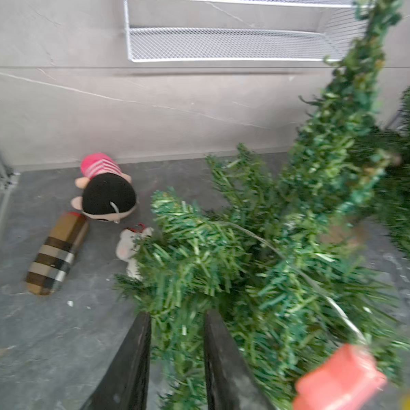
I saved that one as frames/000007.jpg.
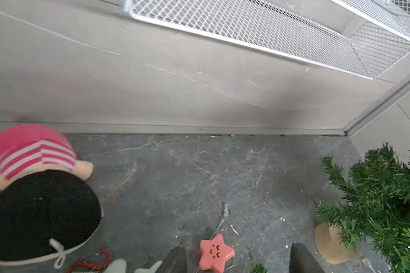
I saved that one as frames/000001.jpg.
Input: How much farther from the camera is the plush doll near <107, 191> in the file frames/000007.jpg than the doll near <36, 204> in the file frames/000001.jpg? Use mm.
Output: 211
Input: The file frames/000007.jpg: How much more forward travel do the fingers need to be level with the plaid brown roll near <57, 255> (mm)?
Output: 272
